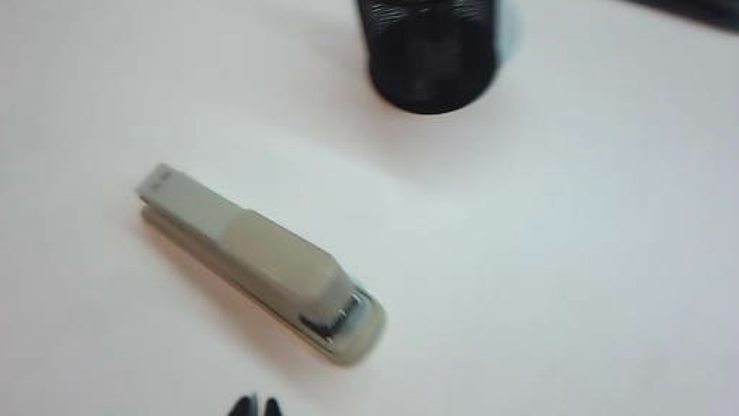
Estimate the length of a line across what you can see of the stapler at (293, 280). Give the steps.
True span ≈ 16.3 cm
Edges: (150, 171), (377, 344)
Span in pixels = √((377 − 150)² + (344 − 171)²) = 285 px
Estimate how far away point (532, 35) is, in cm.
41.6
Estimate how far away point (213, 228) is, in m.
0.335
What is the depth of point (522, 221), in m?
0.350
